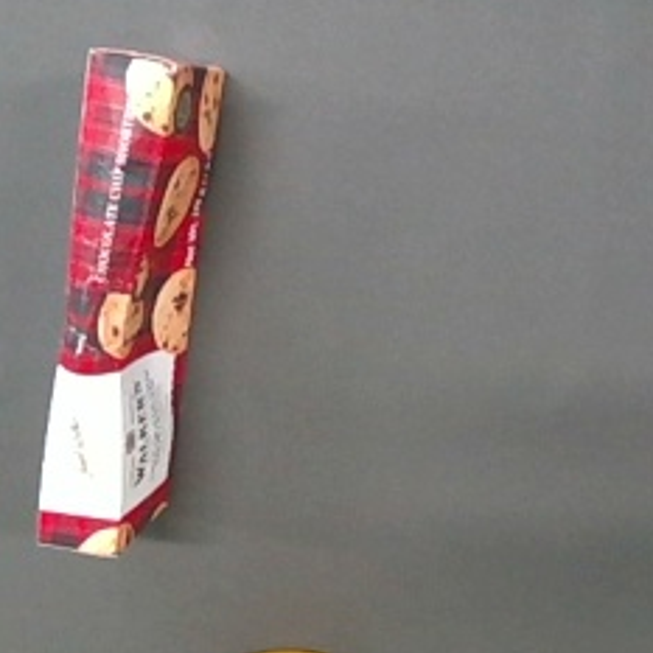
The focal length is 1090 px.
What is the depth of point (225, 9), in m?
0.53
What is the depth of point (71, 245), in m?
0.54
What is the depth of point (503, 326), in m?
0.57
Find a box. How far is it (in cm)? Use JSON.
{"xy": [149, 127], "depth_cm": 46.4}
